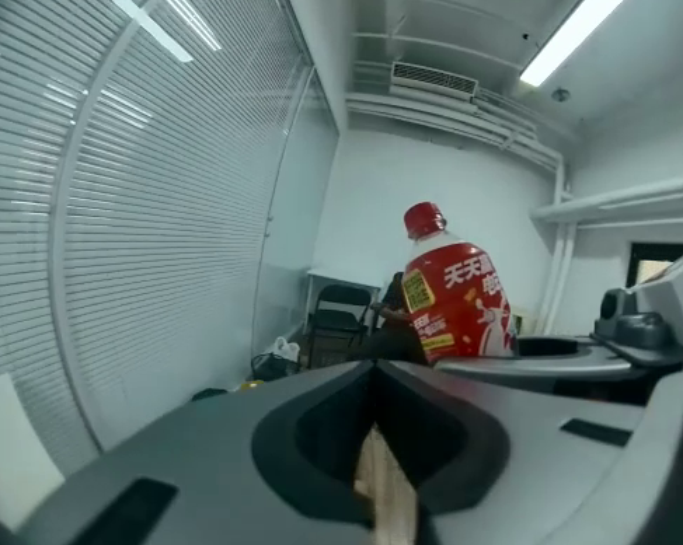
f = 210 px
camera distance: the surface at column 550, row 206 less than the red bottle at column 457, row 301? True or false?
false
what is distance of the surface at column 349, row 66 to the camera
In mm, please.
1566
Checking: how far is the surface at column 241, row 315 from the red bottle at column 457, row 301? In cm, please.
131.4
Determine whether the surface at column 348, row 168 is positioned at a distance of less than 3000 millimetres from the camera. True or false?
true
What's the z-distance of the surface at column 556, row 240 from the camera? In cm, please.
191.4
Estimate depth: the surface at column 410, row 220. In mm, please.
144
